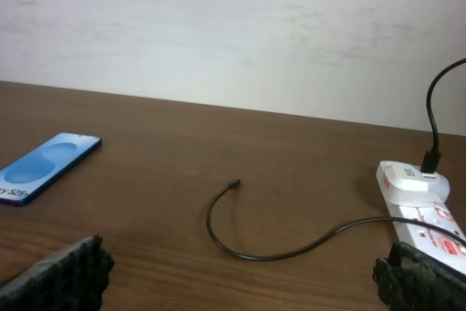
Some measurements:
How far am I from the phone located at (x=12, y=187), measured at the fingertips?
15.0 inches
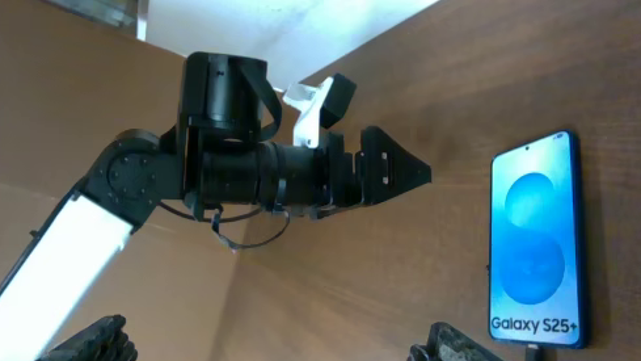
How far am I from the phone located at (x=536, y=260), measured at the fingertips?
11.4 inches
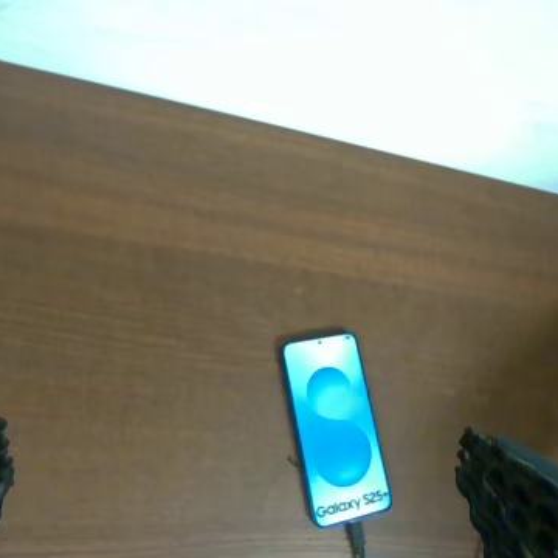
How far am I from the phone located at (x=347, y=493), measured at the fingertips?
15.0 inches
